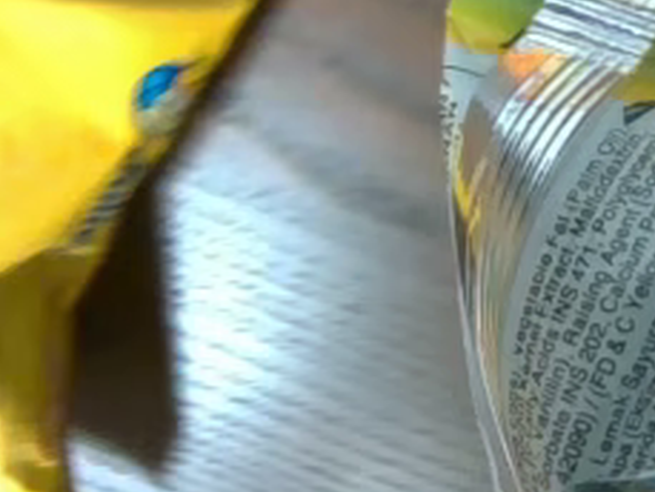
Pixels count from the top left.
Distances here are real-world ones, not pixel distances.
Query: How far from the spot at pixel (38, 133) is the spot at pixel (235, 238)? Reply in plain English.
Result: The spot at pixel (235, 238) and the spot at pixel (38, 133) are 43 millimeters apart.
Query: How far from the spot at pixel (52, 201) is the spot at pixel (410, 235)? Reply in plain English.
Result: The spot at pixel (410, 235) and the spot at pixel (52, 201) are 59 millimeters apart.
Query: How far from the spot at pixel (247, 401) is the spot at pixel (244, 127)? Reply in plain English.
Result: The spot at pixel (244, 127) and the spot at pixel (247, 401) are 54 millimeters apart.
